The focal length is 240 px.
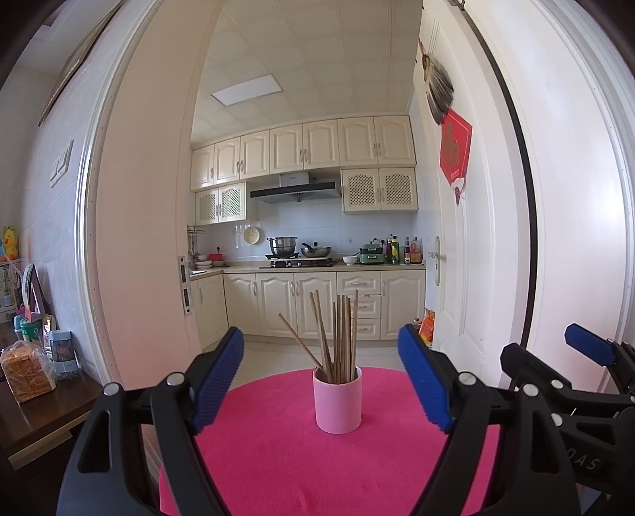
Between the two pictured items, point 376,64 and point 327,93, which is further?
point 327,93

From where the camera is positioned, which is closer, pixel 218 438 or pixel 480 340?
pixel 218 438

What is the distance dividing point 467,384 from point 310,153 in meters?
2.567

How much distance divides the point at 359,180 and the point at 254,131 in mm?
1339

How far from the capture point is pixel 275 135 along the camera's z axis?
2384mm

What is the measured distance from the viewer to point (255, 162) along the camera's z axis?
247.0cm

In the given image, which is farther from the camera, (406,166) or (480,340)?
(406,166)

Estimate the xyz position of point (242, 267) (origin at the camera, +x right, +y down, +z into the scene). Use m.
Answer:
(-0.866, 0.017, 2.648)

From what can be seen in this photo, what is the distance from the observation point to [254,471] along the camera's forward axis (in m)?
0.254

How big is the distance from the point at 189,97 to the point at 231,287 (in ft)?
7.294

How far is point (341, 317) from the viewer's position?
0.452m

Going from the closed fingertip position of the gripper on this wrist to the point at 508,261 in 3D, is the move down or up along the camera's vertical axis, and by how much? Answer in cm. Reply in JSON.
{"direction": "up", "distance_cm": 4.5}

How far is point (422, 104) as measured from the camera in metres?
1.042

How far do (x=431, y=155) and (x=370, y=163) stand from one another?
1200mm

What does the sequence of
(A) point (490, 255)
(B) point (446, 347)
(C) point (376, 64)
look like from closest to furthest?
(A) point (490, 255) → (B) point (446, 347) → (C) point (376, 64)

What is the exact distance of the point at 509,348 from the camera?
100mm

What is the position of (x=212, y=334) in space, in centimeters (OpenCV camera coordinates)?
(-109.5, 69.2, 224.5)

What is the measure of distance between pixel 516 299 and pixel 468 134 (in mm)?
529

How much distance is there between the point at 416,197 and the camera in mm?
2260

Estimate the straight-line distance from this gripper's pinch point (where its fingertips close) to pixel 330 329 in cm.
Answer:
227.8

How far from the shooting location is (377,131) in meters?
2.165

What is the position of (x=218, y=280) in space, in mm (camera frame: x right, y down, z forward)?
(-1076, 159, 2434)

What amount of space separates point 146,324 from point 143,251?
0.477 feet

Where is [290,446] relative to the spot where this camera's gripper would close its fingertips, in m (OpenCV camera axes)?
(-0.048, 0.260, 0.186)

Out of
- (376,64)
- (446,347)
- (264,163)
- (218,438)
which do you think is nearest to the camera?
(218,438)

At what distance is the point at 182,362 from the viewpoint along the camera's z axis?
487mm

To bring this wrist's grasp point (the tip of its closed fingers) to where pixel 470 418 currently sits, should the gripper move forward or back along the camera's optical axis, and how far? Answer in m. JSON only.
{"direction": "back", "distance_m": 0.077}
